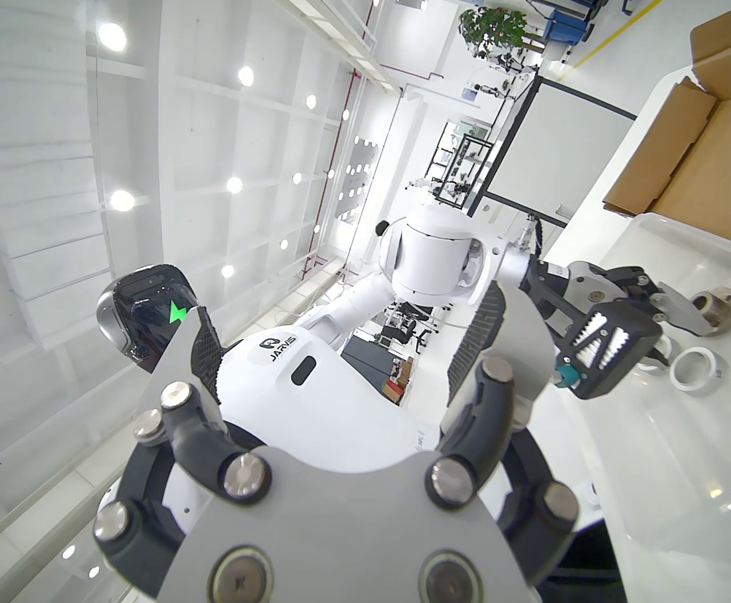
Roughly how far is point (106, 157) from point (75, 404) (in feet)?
12.733

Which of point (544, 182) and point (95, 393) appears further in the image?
point (95, 393)

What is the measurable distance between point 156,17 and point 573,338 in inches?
186.93

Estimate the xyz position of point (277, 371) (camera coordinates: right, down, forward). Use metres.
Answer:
(-0.117, 0.126, 0.436)

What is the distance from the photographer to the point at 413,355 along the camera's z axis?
16.250 feet

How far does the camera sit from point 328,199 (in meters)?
7.049

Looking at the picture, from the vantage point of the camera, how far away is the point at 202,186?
4.304m

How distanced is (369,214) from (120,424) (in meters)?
6.913

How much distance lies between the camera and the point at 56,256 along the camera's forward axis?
3255 millimetres

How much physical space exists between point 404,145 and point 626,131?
6211 millimetres

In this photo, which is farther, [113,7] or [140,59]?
[140,59]

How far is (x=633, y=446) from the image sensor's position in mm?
282

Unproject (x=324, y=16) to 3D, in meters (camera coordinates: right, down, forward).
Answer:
(-0.405, -4.448, 4.197)

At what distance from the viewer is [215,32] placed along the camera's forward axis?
340.9 centimetres

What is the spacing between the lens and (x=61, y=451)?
427.8 centimetres

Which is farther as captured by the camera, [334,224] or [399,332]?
[334,224]

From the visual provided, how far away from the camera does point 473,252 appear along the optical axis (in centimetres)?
28.5
